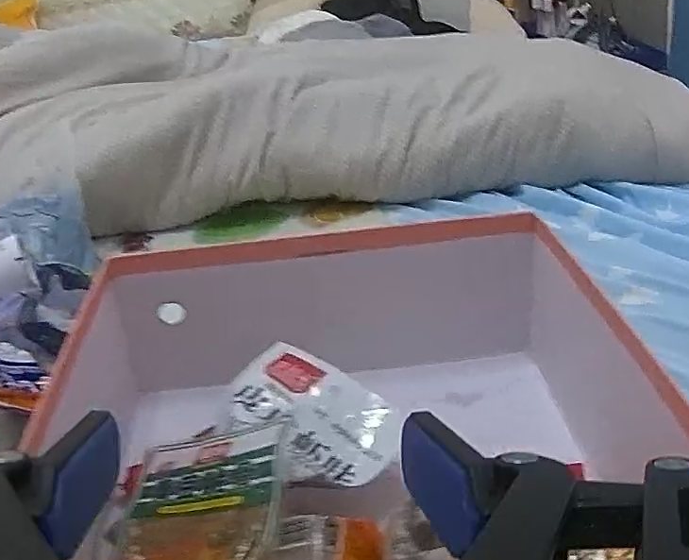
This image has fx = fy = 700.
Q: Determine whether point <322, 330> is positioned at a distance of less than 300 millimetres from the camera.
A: No
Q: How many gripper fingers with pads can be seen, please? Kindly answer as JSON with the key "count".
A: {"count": 2}
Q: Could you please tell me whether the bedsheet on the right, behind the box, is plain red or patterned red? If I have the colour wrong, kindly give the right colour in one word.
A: Blue
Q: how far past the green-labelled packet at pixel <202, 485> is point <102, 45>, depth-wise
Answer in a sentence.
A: From the camera, point <102, 45> is more distant than the green-labelled packet at pixel <202, 485> by 575 millimetres.
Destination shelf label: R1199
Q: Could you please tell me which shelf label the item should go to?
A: Shelf label R1199
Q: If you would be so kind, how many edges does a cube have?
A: Twelve edges
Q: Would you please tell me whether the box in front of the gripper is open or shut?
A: It is open
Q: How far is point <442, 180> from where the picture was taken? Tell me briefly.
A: The camera is separated from point <442, 180> by 766 millimetres.
